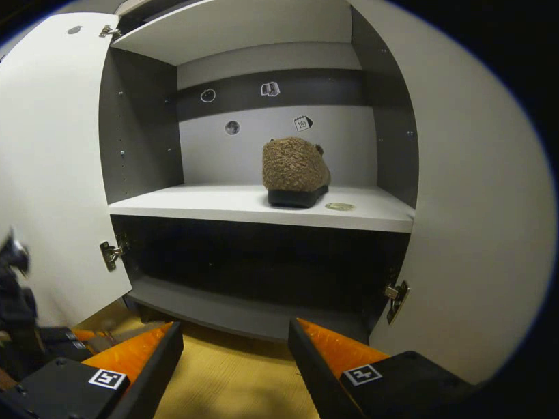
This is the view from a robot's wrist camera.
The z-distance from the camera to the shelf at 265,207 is 261 mm.
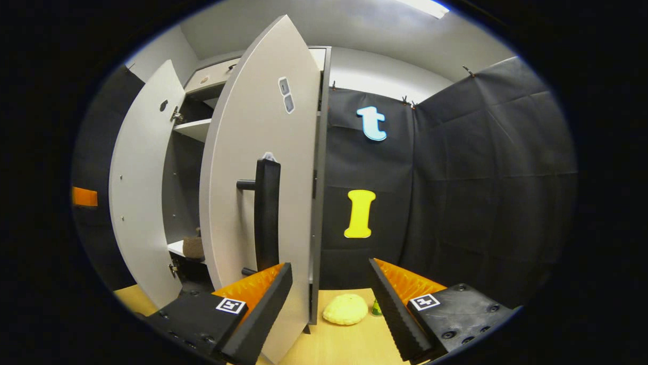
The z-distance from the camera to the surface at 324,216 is 991 mm.
